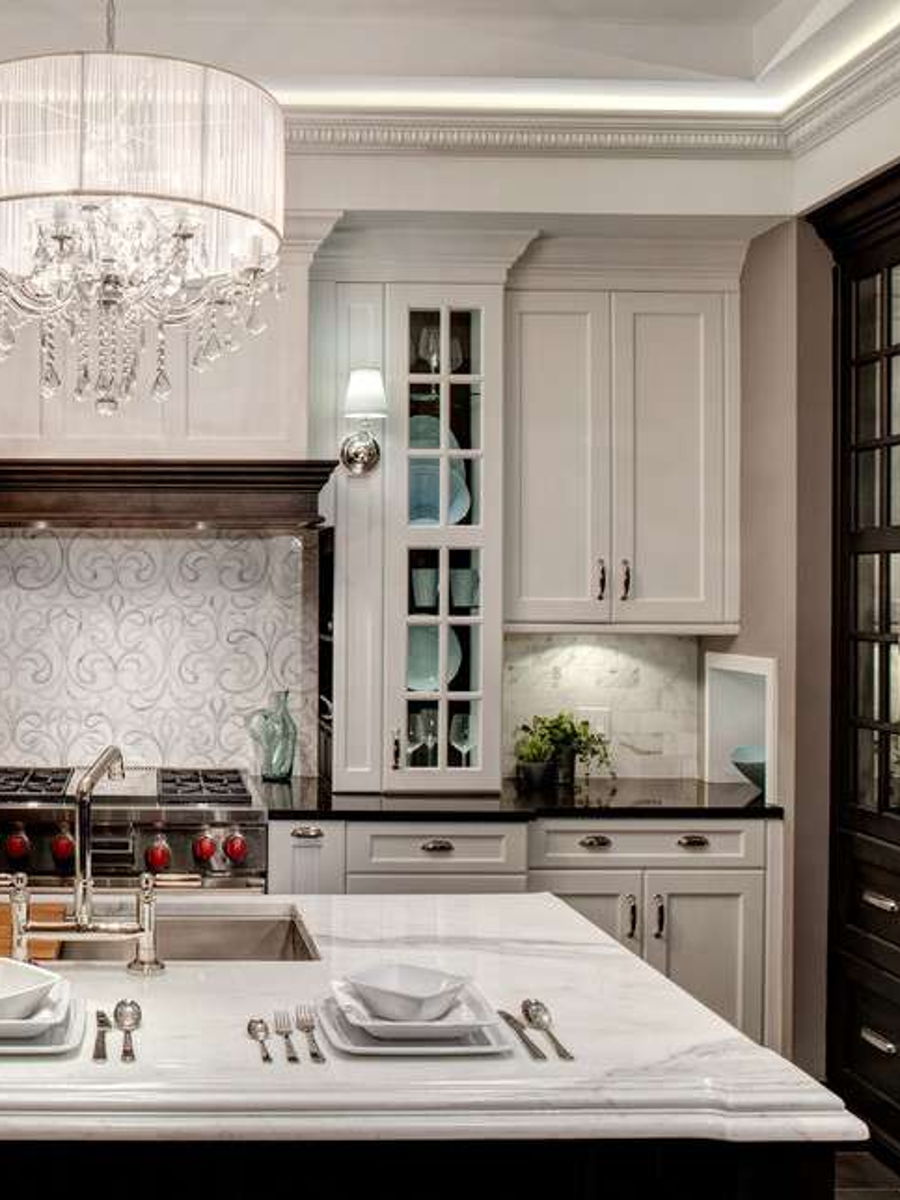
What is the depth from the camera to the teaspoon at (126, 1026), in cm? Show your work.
Edges: (127, 999), (127, 1062)
True size across the view ≈ 8.9 cm
Size in pixels = 1062 − 999 = 63 px
Focal length ≈ 1330 px
Distance from the camera = focal length × true size / size in pixels = 1330 × 8.9 / 63 = 187.9 cm
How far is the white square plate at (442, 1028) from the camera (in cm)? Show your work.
Edges: (333, 1008), (494, 1016)
True size across the view ≈ 21.9 cm
Size in pixels = √((494 − 333)² + (1016 − 1008)²) = 161 px
Distance from the camera = focal length × true size / size in pixels = 1330 × 21.9 / 161 = 180.9 cm
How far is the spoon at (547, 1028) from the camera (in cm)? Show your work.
Edges: (522, 1000), (573, 1060)
True size across the view ≈ 11.2 cm
Size in pixels = √((573 − 522)² + (1060 − 1000)²) = 79 px
Distance from the camera = focal length × true size / size in pixels = 1330 × 11.2 / 79 = 188.6 cm
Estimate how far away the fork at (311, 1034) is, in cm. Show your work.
Edges: (302, 1006), (316, 1063)
True size across the view ≈ 8.3 cm
Size in pixels = √((316 − 302)² + (1063 − 1006)²) = 59 px
Distance from the camera = focal length × true size / size in pixels = 1330 × 8.3 / 59 = 187.1 cm
